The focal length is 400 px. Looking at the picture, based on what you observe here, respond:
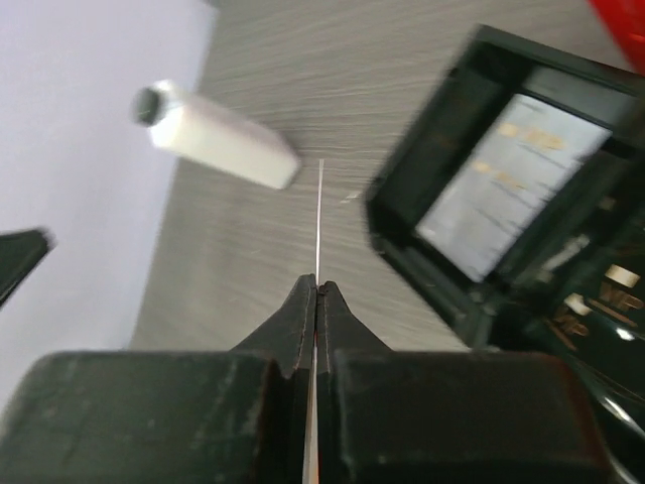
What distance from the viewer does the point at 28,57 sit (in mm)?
582

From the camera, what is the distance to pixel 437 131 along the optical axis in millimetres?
286

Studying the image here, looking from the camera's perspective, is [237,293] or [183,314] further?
[183,314]

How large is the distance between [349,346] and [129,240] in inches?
29.15

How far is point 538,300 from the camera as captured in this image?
10.18 inches

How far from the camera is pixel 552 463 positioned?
29 mm

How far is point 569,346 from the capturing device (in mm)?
249

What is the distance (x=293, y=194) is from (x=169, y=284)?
30.2 cm

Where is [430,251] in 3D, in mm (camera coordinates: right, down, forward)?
(89, 8, 330)

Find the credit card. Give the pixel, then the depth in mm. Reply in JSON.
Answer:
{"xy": [319, 222], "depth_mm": 434}

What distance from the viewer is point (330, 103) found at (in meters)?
0.457

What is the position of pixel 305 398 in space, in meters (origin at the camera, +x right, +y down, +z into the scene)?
(-0.003, 0.026, 0.066)

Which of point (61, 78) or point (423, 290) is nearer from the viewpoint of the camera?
point (423, 290)

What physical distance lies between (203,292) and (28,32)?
1.520 feet

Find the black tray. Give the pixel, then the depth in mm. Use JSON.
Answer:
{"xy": [398, 237], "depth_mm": 330}

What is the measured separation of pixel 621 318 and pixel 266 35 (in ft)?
1.827

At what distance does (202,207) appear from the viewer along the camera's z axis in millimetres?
615

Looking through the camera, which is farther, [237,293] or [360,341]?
[237,293]

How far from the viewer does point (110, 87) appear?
0.661 meters
